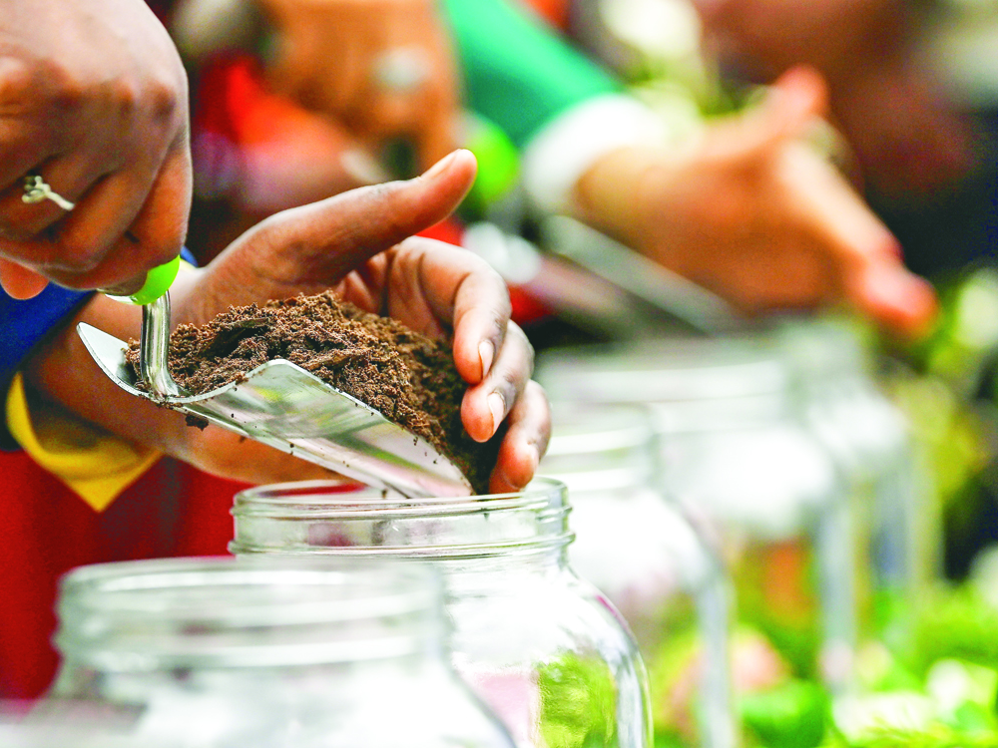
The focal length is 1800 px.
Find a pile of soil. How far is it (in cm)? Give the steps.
Pixel: (343, 366)
Endpoints: (181, 325), (498, 439)
Span in pixels = sqrt((498 - 181)^2 + (439 - 325)^2) = 337 px
Real span ≈ 9.4 cm
Distance from the camera = focal length * real span / span in pixels = 1800 * 9.4 / 337 = 50.2 cm
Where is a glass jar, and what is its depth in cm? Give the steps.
Pixel: (742, 483)
Endpoints: (643, 346), (852, 668)
Span in pixels = sqrt((852 - 643)^2 + (668 - 346)^2) = 384 px
Real span ≈ 18.4 cm
Distance from the camera = focal length * real span / span in pixels = 1800 * 18.4 / 384 = 86.2 cm
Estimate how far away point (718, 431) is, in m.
0.861
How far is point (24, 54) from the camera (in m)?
0.439
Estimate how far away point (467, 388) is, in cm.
51.3
